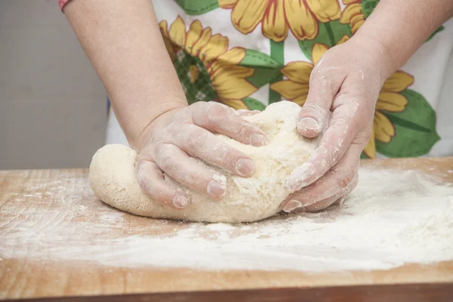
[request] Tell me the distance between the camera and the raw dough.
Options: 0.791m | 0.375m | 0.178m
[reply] 0.791m
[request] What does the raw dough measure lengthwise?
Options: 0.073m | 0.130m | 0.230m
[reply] 0.230m
